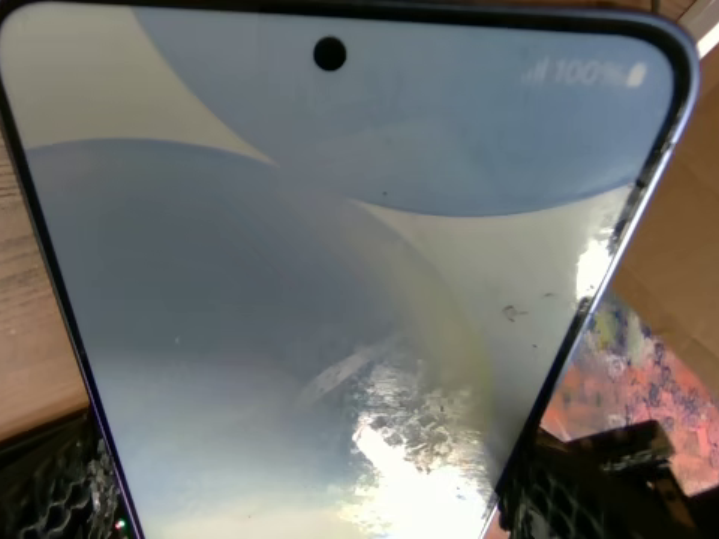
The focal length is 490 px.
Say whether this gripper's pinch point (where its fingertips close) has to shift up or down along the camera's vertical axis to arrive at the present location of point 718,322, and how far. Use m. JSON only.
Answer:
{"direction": "down", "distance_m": 0.049}

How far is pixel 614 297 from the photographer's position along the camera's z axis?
89.8cm

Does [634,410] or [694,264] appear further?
[634,410]

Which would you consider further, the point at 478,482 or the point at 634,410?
the point at 634,410

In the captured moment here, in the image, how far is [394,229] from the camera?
2.41 inches

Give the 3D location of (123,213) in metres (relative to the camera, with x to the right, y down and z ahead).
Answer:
(-0.030, -0.007, 0.059)

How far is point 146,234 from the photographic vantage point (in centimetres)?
6.0

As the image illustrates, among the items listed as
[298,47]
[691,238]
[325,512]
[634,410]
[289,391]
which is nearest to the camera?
[298,47]

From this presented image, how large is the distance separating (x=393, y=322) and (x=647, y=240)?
90.3 centimetres

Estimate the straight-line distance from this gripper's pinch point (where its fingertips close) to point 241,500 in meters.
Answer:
0.019

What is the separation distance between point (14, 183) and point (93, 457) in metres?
0.112

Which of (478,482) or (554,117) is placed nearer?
(554,117)

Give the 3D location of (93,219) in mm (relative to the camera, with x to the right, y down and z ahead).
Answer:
(-34, -6, 59)

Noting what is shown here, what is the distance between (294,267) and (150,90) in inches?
1.06

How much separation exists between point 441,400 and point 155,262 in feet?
0.156

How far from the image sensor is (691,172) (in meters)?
0.775

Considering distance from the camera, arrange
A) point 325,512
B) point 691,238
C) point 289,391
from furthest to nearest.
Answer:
point 691,238
point 325,512
point 289,391

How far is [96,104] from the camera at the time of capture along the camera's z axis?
0.169ft

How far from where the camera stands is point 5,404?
248mm

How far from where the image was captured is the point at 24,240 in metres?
0.167

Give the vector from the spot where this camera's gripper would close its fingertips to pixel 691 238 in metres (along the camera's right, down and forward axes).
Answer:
(0.522, -0.081, 0.702)

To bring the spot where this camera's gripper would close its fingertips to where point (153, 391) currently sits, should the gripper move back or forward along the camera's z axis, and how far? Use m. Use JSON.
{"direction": "back", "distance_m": 0.018}

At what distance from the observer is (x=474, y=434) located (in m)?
0.082

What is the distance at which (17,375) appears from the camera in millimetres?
232

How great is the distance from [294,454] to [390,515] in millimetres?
25

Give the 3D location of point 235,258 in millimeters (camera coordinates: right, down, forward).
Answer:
(-16, -1, 63)
